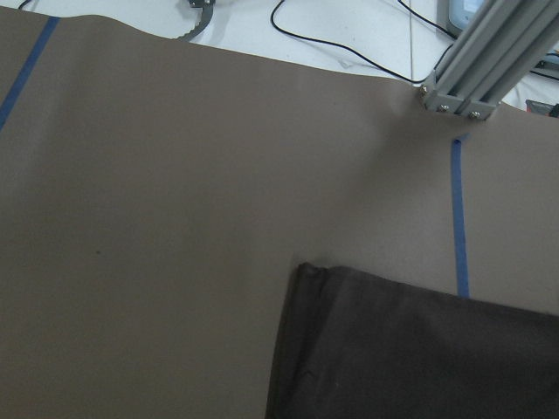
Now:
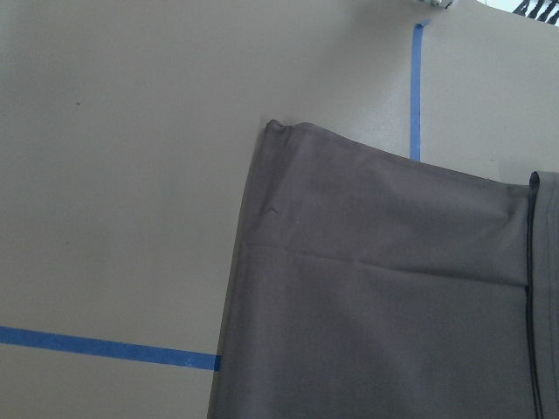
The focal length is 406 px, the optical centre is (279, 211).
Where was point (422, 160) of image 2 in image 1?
[471, 295]
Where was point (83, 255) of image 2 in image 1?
out of view
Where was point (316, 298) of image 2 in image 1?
out of view
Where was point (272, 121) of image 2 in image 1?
[306, 265]
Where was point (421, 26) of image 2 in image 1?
[459, 141]
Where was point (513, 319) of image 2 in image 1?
out of view
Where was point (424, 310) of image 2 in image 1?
out of view
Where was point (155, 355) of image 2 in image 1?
out of view
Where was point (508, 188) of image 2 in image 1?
out of view
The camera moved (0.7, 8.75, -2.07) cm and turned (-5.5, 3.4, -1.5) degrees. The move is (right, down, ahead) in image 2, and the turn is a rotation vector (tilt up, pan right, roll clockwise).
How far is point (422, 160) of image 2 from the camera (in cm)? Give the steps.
In image 1: (471, 295)
Lens distortion: small
Without the rotation = (471, 295) rotated by (5.5, -3.4, 1.5) degrees = (438, 258)
Disparity in y = 258 − 160 = 98 px
Pixels from centre = 258 − 211 = 47 px
Depth = (focal length × move down − pixels from centre × move ahead) / disparity = (406 × 8.75 − 47 × (-2.07)) / 98 = (3552.5 − (-97.29)) / 98 = 3649.79 / 98 = 37.2 cm
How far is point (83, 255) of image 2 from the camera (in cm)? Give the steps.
In image 1: out of view, so can't triangulate
Depth by eye ≈ 28.5 cm
